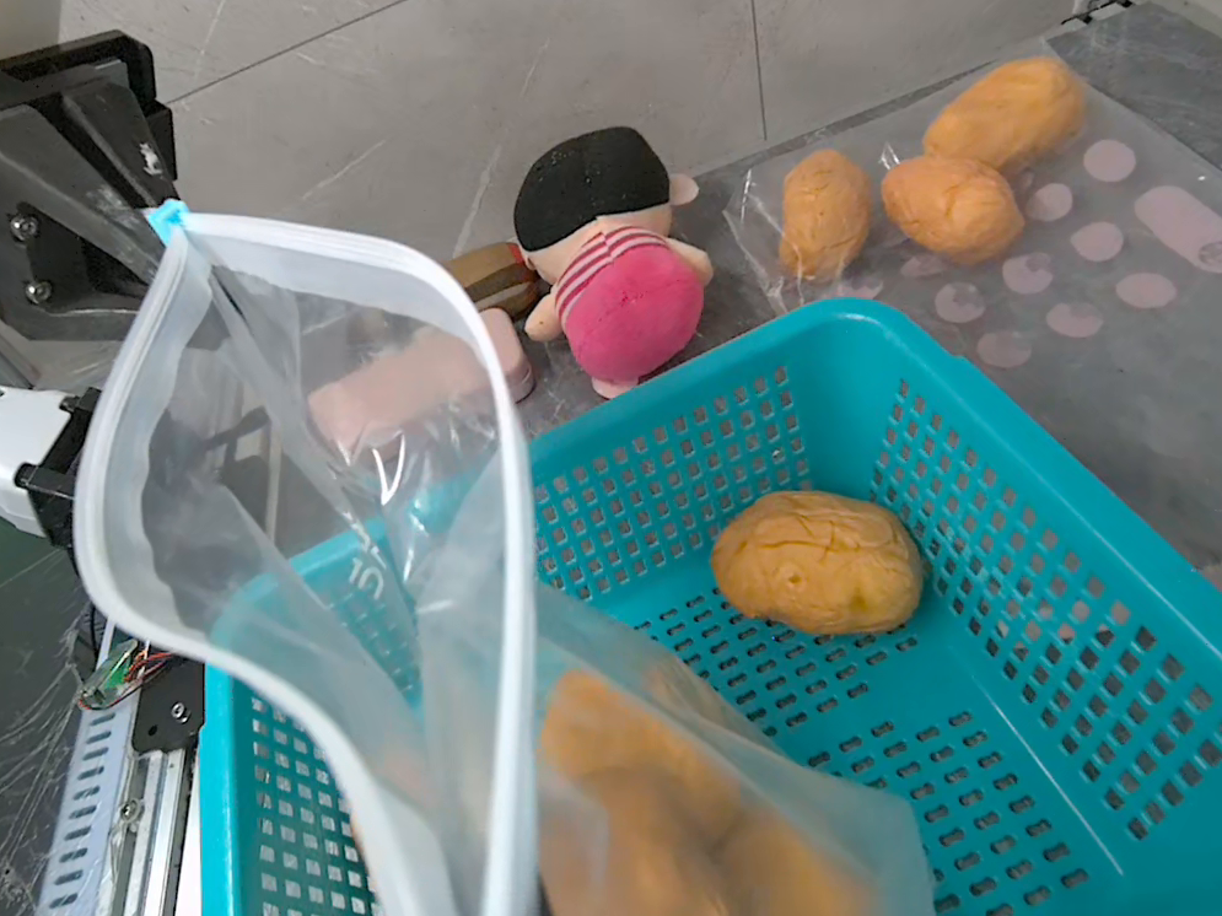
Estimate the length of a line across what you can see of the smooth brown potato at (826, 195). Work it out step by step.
Actual size ≈ 8.2 cm
Edge pixels: (823, 277), (829, 150)
Size in pixels = sqrt((829 - 823)^2 + (277 - 150)^2) = 127 px
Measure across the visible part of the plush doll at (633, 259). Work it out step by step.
Actual size ≈ 11.5 cm
Edge pixels: (535, 271), (703, 252)
Size in pixels = sqrt((703 - 535)^2 + (271 - 252)^2) = 169 px
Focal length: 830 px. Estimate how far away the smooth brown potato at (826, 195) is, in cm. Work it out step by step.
Depth = focal length * actual size / size in pixels = 830 * 8.2 / 127 = 53.6 cm
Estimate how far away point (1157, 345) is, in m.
0.433
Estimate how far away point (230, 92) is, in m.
0.665
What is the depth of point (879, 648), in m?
0.379
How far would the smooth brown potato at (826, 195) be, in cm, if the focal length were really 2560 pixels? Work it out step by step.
Depth = focal length * actual size / size in pixels = 2560 * 8.2 / 127 = 165.3 cm
